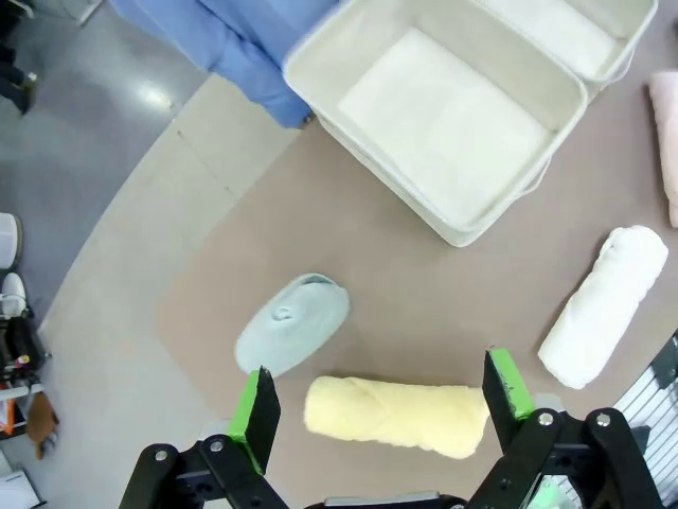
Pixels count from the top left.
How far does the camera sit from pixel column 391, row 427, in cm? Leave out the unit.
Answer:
42.2
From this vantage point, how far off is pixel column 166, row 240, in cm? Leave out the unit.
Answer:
161.7
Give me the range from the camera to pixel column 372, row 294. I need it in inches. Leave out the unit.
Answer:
20.1
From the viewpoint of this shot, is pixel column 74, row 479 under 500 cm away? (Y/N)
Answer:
Y
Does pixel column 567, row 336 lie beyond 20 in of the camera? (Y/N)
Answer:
N
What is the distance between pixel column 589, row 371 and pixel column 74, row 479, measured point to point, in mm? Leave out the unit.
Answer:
2894
